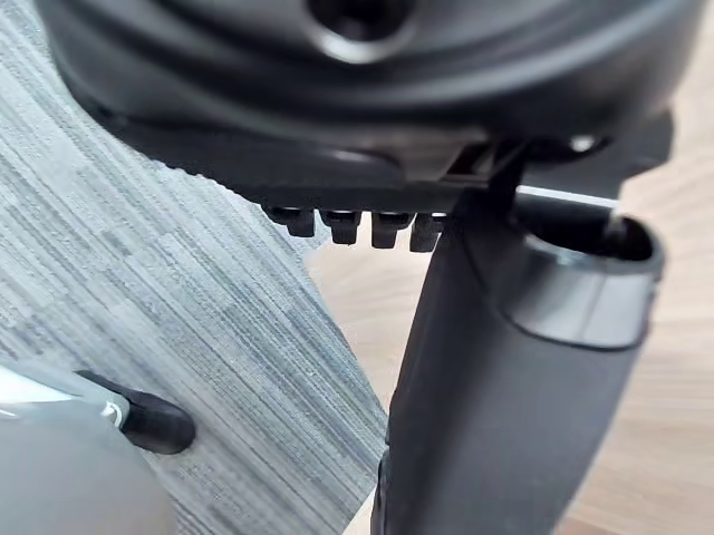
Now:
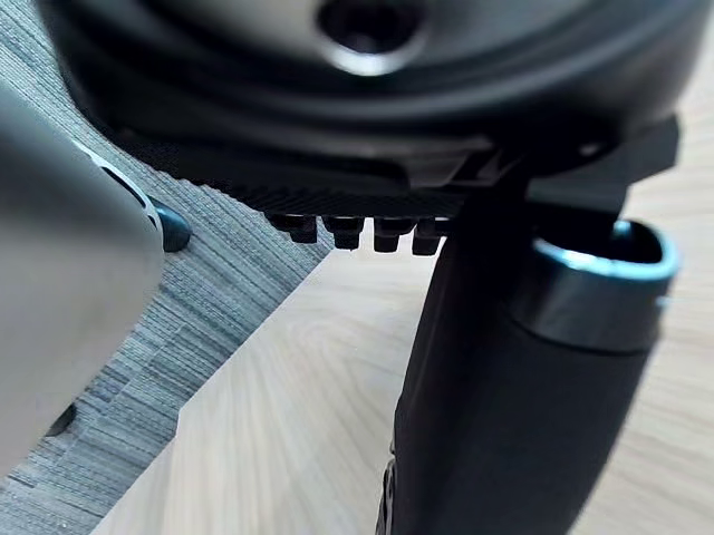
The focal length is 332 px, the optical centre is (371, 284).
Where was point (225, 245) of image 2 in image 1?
[284, 466]
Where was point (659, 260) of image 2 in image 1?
on the gripper
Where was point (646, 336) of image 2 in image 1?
on the gripper
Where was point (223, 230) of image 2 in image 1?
[284, 450]
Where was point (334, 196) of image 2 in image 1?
on the gripper
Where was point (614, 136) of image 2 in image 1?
on the gripper
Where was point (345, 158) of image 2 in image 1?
on the gripper
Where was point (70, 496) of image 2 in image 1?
out of view
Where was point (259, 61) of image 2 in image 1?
on the gripper
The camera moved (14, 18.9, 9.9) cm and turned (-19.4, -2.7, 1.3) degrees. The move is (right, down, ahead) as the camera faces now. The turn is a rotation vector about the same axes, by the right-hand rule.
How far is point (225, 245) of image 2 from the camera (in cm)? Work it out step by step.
In image 1: (284, 466)
Lens distortion: small
Without the rotation = (284, 466) rotated by (19.4, 2.7, -1.3) degrees = (312, 339)
Parallax in y = 339 - 245 = 94 px
Pixels from centre = 339 - 284 = 55 px
Depth = (focal length * move down - pixels from centre * move ahead) / parallax = (332 * 18.9 - 55 * 9.9) / 94 = (6274.8 - 544.5) / 94 = 5730.3 / 94 = 61.0 cm
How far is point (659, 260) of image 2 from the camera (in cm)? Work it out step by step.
In image 1: it moves with the camera, so can't triangulate
Depth ~ 4.8 cm
